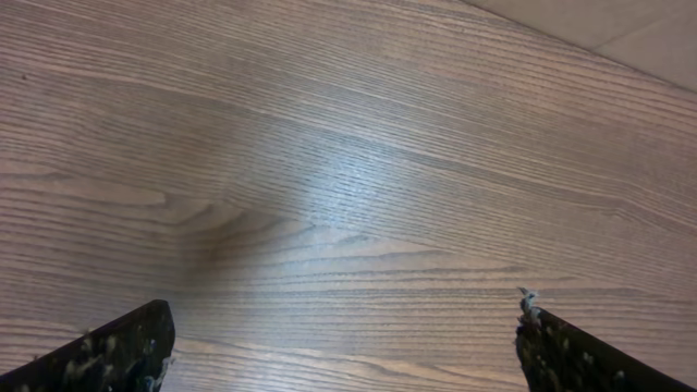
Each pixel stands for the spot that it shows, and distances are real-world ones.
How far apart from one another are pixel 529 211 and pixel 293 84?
291mm

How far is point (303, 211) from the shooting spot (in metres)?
0.34

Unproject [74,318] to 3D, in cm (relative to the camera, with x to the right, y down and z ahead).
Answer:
(-23.3, 10.3, 29.5)

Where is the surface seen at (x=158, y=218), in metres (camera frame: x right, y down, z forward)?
(-0.168, 0.019, 0.307)

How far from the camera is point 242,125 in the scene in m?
0.32

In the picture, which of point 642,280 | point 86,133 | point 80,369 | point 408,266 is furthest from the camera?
point 642,280

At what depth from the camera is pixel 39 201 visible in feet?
0.94

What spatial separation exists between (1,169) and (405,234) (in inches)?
13.78

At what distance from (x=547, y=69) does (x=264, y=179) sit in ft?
1.10

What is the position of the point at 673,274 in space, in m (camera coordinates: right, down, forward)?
(0.417, 0.101, 0.452)

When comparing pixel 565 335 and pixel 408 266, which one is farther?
pixel 408 266

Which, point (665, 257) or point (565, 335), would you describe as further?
point (665, 257)

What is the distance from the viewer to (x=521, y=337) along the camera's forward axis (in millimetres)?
94

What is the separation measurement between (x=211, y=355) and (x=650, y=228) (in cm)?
53.0

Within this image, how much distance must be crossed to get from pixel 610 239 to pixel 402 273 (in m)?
0.27

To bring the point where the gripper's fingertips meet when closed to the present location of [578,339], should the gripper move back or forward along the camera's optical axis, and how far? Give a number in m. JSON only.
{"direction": "back", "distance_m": 0.023}

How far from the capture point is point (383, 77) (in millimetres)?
351

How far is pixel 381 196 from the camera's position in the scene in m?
0.36

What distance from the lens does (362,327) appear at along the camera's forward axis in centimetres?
35.7

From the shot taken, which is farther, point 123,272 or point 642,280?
point 642,280

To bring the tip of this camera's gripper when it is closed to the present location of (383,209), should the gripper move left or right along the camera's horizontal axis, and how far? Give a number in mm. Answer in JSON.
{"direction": "right", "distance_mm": 34}

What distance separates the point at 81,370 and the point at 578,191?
473 millimetres

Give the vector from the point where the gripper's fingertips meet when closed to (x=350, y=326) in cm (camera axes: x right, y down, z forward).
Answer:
(0.0, 9.6, 25.8)

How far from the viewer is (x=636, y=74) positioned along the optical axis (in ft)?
1.39

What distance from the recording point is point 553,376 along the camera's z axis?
0.08 m

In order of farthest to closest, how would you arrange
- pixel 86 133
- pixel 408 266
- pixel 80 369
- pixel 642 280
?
pixel 642 280, pixel 408 266, pixel 86 133, pixel 80 369

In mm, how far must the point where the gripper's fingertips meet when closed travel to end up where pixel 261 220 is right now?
248
